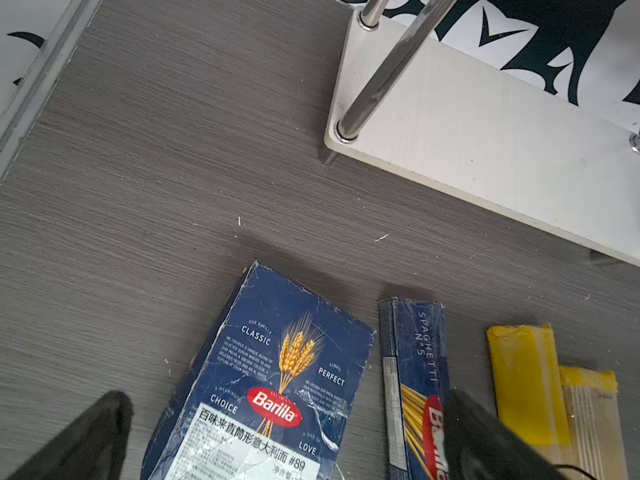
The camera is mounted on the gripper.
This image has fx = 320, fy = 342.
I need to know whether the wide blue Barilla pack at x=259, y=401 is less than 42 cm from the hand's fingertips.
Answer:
yes
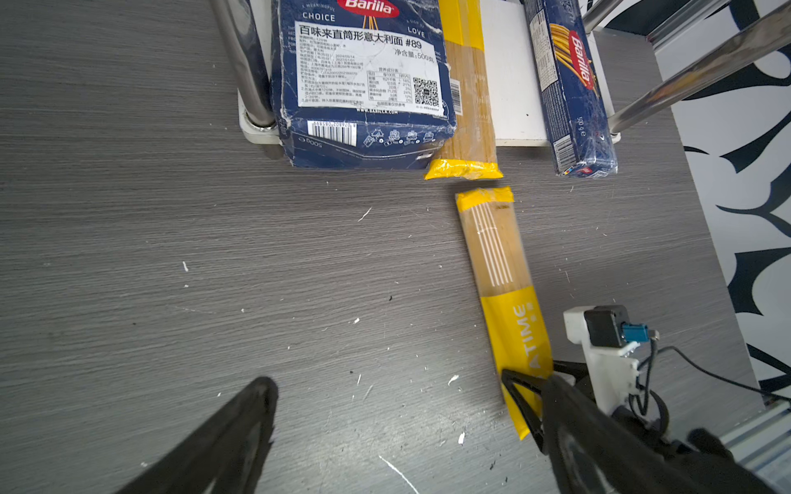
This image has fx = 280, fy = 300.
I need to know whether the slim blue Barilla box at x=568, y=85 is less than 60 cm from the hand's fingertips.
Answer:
yes
